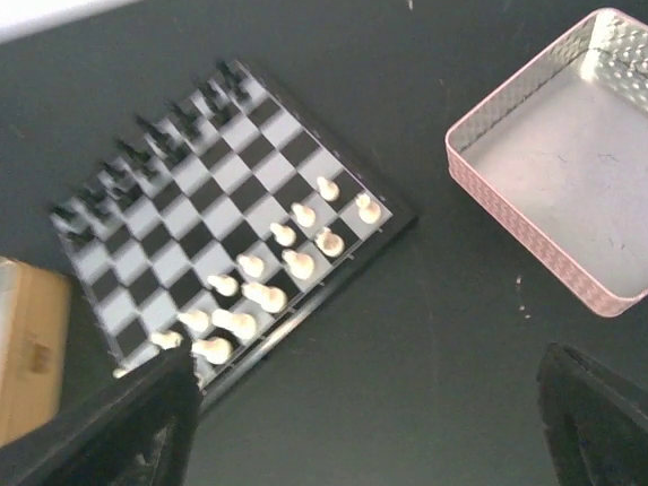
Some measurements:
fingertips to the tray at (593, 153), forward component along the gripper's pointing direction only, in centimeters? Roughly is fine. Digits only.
27
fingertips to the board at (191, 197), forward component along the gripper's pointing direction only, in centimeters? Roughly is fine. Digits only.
31
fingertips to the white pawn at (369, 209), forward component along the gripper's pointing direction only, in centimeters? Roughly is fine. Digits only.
24
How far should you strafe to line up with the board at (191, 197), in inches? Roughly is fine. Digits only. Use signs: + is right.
-7
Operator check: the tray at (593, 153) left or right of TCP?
right
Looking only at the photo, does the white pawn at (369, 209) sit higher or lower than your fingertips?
higher
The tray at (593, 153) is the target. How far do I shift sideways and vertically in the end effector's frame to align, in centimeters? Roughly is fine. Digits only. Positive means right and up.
(18, -4)
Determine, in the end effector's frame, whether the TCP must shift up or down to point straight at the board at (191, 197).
down
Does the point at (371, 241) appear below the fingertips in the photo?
no
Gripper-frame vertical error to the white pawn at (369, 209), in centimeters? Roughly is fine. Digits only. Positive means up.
-8
